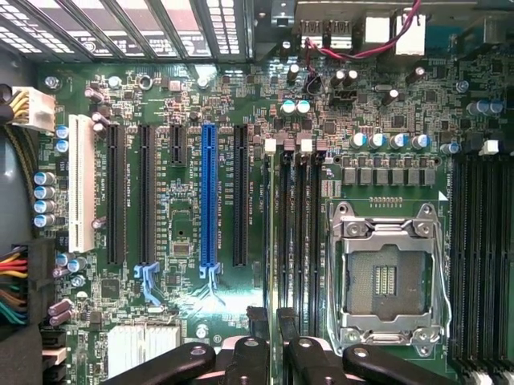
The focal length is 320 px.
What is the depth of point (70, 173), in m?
0.195
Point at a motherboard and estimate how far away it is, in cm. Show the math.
Location: (222, 190)
Endpoints: (39, 222), (464, 215)
Apparent size = √((464 − 39)² + (222 − 215)²) = 425 px
Physical size ≈ 27.7 cm
Distance from the camera = focal length × physical size / apparent size = 320 × 27.7 / 425 = 20.9 cm
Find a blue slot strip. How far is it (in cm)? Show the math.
Location: (210, 135)
Endpoints: (208, 124), (208, 269)
Apparent size = 269 − 124 = 145 px
Physical size ≈ 9.2 cm
Distance from the camera = focal length × physical size / apparent size = 320 × 9.2 / 145 = 20.3 cm
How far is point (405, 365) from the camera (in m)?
0.084
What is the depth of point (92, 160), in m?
0.207
